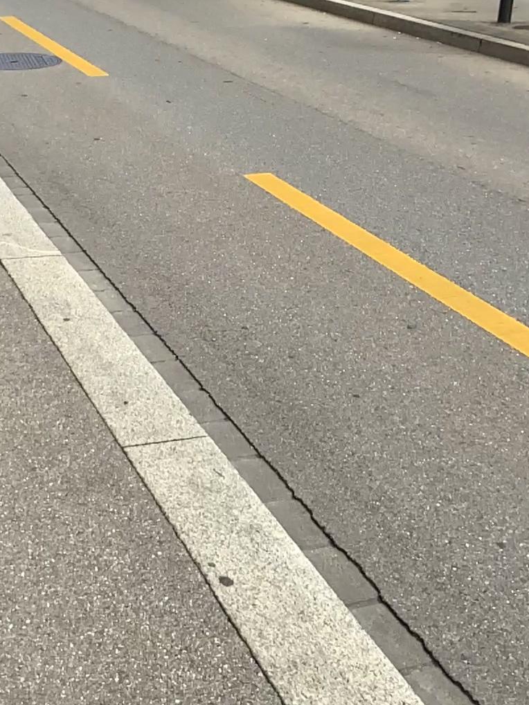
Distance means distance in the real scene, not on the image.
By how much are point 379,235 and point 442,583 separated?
2.46 m

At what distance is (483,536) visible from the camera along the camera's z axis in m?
2.74

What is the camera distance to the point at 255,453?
307cm

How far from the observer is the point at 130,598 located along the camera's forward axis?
226 cm

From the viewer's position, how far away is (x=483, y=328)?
3.90m

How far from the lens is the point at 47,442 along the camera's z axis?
9.21ft

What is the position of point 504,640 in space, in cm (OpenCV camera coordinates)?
(50, 60, 240)

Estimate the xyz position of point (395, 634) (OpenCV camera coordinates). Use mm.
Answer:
(272, 592, 2392)

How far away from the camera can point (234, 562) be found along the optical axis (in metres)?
2.42

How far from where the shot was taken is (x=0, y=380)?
311 cm

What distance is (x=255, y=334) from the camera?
12.5 feet

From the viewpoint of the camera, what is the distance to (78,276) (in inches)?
160

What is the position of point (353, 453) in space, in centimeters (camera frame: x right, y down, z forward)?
(24, 27, 308)
